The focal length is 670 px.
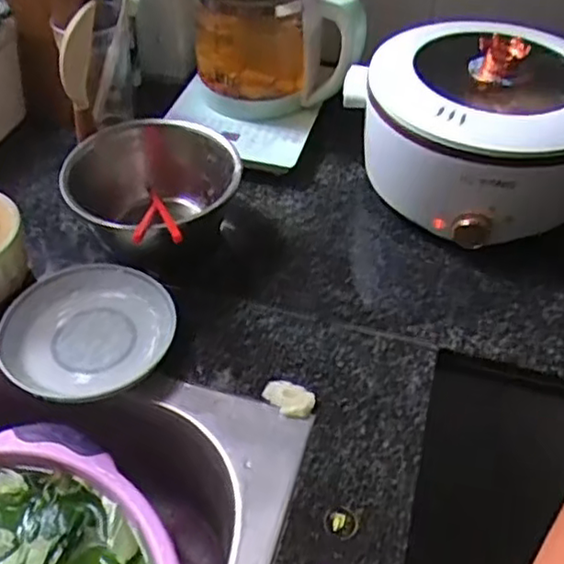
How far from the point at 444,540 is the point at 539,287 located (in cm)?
73.6

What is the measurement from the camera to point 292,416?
56.5 centimetres

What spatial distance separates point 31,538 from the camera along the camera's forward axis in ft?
1.796

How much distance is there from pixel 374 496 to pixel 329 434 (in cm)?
6.3

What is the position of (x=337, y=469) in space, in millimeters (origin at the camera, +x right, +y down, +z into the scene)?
(44, 150, 541)

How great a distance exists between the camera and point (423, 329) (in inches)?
25.18

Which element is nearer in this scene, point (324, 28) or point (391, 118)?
point (391, 118)

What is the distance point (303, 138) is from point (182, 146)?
0.154 m

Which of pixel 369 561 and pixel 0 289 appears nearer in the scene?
pixel 369 561

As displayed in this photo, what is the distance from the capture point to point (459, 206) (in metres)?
0.660

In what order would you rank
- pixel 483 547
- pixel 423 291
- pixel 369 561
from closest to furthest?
pixel 369 561 < pixel 423 291 < pixel 483 547

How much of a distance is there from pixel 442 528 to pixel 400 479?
79.7 centimetres

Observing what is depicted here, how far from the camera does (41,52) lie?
82.9cm

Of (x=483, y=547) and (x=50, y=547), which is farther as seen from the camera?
(x=483, y=547)

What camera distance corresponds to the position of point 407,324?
64.5cm

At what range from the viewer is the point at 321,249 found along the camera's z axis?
71.6 centimetres

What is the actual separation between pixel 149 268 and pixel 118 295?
40 millimetres

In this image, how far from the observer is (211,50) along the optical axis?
79.1 centimetres

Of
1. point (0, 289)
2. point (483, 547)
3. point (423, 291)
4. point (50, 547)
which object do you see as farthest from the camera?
point (483, 547)

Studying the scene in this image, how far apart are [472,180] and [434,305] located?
128 millimetres

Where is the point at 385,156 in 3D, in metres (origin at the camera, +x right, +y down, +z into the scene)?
(0.104, -0.126, 0.670)

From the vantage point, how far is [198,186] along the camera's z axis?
0.732 metres

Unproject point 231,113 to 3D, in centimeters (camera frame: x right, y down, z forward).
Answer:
(-6.1, -20.4, 80.6)
